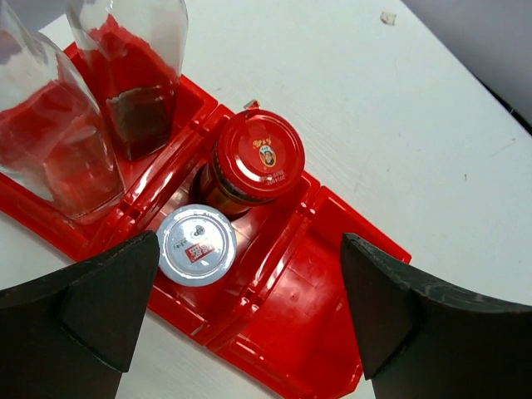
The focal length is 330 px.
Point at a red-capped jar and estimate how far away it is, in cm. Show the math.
Pixel: (255, 165)
Edges: (216, 143), (290, 189)
Span in pixels = √((290 − 216)² + (189 − 143)²) = 87 px
Physical span ≈ 6.1 cm
Depth = focal length × physical span ÷ span in pixels = 330 × 6.1 ÷ 87 = 23.1 cm
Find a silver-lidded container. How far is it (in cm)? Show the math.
Pixel: (196, 237)
Edges: (194, 204), (200, 286)
Span in pixels = √((200 − 194)² + (286 − 204)²) = 82 px
Physical span ≈ 6.1 cm
Depth = focal length × physical span ÷ span in pixels = 330 × 6.1 ÷ 82 = 24.5 cm
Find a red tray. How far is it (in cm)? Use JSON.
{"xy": [274, 317], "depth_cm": 34.6}
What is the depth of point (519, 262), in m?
0.481
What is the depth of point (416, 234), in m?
0.430
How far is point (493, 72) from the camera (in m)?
0.545
